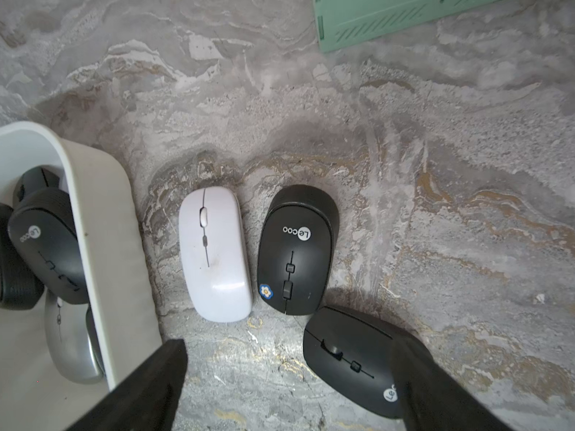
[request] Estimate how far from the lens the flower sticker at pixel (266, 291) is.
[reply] Approximately 20.1 cm
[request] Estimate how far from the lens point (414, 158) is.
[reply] Approximately 18.8 cm
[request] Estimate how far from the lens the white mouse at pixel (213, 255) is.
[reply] Approximately 20.0 cm
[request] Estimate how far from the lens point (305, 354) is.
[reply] Approximately 19.8 cm
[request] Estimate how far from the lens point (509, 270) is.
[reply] Approximately 17.9 cm
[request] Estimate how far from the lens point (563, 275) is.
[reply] Approximately 17.2 cm
